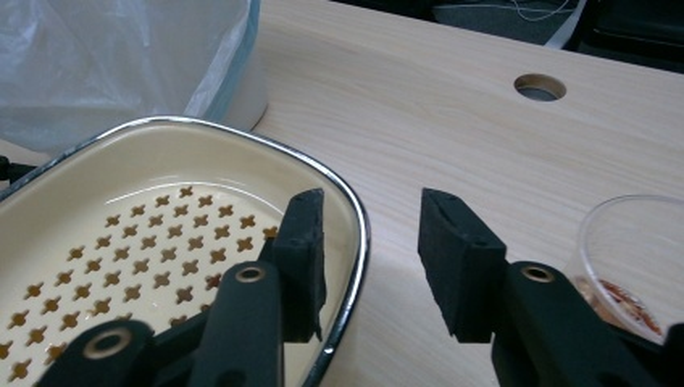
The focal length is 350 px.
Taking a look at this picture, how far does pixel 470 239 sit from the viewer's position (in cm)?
7.4

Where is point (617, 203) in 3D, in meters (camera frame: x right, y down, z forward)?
(0.119, 0.005, 0.150)

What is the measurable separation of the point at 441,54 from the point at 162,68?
1.034 feet

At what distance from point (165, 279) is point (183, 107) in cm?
15.0

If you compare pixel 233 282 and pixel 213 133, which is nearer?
pixel 233 282

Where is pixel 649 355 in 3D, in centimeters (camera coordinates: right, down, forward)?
(5.3, 2.8, 6.0)

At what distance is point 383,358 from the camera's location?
20.6 cm

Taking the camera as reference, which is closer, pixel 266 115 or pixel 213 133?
pixel 213 133

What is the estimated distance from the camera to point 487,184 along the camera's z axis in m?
0.28

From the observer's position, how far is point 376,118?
13.66 inches

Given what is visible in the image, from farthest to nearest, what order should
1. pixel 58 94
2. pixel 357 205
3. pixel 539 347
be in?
1. pixel 58 94
2. pixel 357 205
3. pixel 539 347

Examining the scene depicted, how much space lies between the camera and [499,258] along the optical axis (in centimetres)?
7.2

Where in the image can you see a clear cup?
(633, 258)

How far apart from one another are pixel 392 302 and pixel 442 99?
224 millimetres

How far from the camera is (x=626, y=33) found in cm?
82.6

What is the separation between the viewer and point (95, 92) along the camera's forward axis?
0.21 m

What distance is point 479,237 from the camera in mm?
75

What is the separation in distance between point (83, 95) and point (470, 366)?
27.7 centimetres
